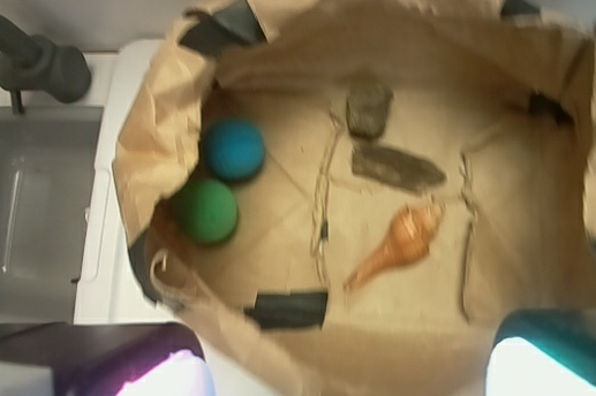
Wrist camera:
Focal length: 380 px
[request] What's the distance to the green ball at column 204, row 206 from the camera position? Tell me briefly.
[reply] Close to 240 millimeters.
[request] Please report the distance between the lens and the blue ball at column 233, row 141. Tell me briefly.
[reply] The camera is 248 millimeters from the blue ball at column 233, row 141.
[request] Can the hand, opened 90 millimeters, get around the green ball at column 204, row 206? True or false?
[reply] True
